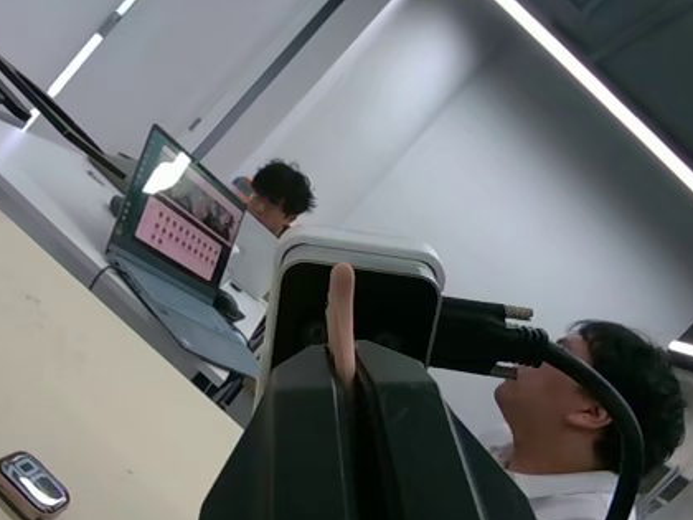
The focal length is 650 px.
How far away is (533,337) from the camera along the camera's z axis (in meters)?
0.190

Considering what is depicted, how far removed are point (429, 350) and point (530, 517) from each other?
0.110 m

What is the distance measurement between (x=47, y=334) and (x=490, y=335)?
1.333 feet

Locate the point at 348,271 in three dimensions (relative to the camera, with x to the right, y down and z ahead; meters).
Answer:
(0.000, 0.002, 0.095)

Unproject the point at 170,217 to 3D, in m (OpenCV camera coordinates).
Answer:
(-0.312, -0.076, 1.140)

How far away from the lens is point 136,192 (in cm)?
105.8

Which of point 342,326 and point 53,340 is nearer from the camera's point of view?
point 342,326

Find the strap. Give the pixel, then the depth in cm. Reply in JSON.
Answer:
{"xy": [337, 317], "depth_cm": 8.8}

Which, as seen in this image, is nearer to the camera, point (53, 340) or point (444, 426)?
point (444, 426)

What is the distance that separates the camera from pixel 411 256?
16.8cm

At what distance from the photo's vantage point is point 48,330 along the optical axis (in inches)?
19.45

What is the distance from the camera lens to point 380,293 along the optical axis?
166 mm

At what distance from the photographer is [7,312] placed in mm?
460

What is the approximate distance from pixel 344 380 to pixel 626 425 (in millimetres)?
172

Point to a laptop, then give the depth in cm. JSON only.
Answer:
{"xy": [187, 220], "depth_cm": 118.8}

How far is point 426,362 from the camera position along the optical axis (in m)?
0.176

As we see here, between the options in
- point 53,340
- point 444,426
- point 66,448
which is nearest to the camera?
point 444,426

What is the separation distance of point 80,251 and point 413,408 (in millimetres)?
966

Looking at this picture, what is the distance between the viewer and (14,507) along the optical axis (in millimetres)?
287
